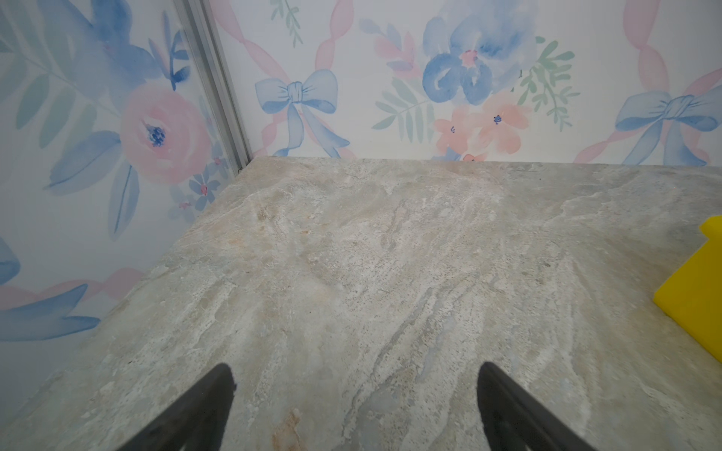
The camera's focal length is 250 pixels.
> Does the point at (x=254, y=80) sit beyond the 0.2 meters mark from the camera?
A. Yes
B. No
A
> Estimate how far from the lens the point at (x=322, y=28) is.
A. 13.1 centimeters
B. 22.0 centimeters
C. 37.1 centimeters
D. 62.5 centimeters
C
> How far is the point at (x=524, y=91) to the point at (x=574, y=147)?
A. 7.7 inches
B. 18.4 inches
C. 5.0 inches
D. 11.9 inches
C
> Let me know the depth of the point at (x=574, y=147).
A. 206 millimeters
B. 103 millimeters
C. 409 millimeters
C
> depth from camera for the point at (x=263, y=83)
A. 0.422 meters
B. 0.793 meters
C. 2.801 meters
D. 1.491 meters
A
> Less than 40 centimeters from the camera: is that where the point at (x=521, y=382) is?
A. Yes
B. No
A
